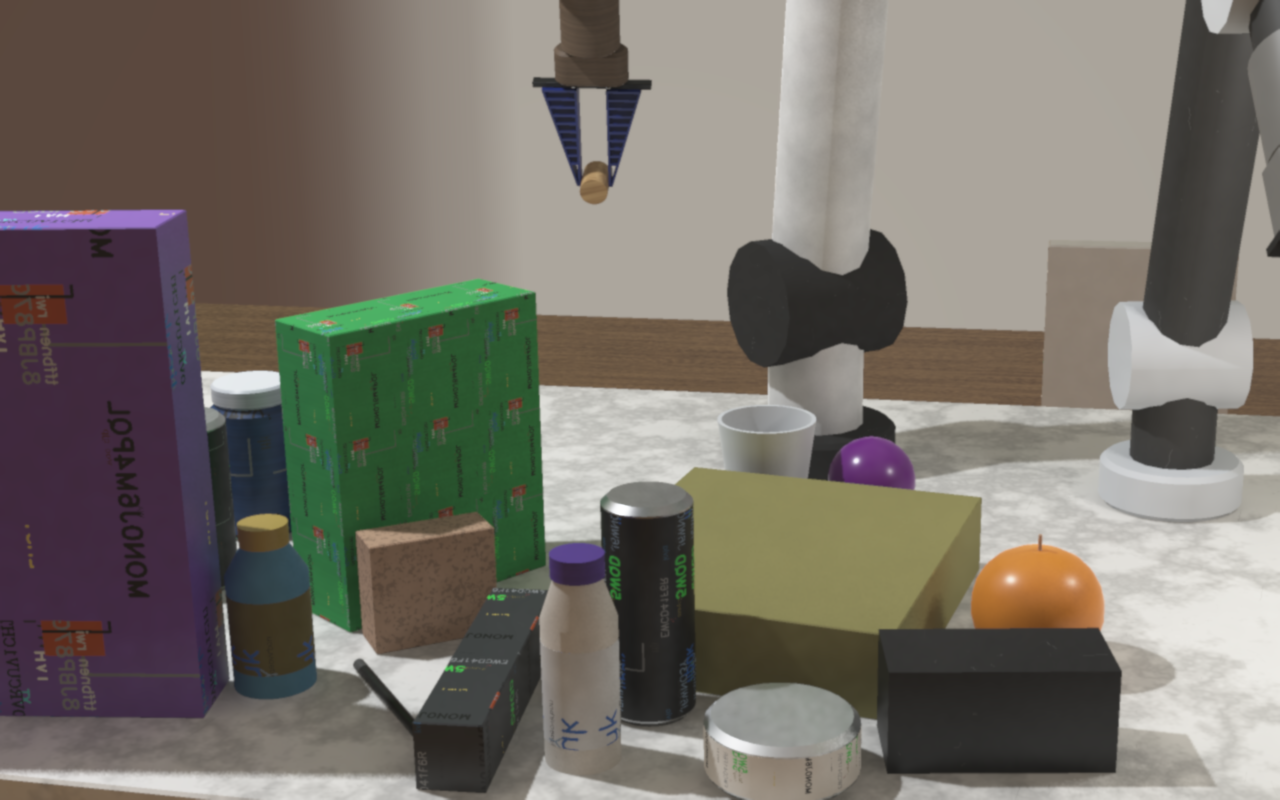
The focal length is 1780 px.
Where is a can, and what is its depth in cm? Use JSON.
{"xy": [782, 743], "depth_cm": 92.7}
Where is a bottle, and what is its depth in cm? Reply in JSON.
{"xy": [269, 612], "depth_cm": 105.5}
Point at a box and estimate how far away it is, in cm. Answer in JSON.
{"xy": [819, 577], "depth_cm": 109.4}
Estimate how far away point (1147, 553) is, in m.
1.269
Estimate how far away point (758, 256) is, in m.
1.409
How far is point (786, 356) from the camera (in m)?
1.405
